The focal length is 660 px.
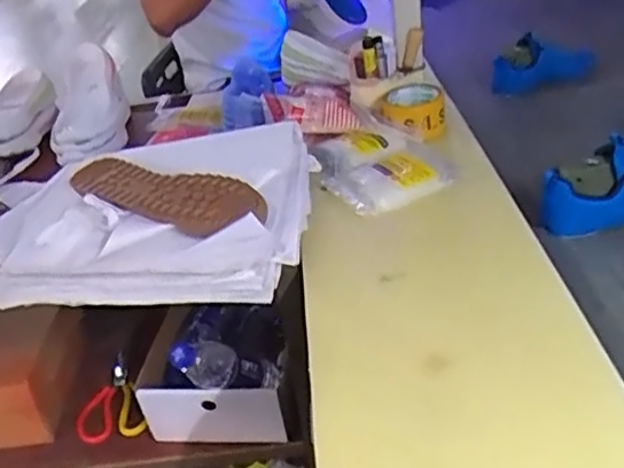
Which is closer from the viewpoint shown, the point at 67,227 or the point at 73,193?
the point at 67,227

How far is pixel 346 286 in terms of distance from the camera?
2.453 ft

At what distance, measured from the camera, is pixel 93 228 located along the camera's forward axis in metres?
0.804

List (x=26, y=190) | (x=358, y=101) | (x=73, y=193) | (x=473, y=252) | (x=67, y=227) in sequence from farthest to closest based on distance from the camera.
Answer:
(x=358, y=101) > (x=26, y=190) > (x=73, y=193) > (x=67, y=227) > (x=473, y=252)

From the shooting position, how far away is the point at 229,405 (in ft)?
2.975

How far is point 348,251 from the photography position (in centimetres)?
79.1

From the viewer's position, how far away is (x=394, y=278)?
29.28 inches

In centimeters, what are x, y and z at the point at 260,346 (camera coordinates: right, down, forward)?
(-8.1, 17.9, 105.0)

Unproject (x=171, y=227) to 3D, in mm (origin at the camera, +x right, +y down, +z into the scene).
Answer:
(-166, -7, 786)

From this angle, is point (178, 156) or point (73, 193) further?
point (178, 156)

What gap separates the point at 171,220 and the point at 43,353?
1.143ft

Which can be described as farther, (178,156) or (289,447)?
(178,156)

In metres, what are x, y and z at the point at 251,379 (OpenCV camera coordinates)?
(-0.084, 0.203, 0.929)

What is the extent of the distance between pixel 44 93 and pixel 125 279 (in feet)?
1.936

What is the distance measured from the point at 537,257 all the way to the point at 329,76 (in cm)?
64.6

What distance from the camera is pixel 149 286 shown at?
0.750 metres

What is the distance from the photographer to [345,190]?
0.894 meters

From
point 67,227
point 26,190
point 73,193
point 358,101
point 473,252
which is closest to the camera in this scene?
point 473,252

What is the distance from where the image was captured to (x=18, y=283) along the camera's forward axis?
770 millimetres

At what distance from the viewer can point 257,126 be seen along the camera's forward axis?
1013 mm

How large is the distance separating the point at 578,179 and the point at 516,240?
0.512 feet

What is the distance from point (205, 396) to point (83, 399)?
1.028 feet

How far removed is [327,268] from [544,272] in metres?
0.241
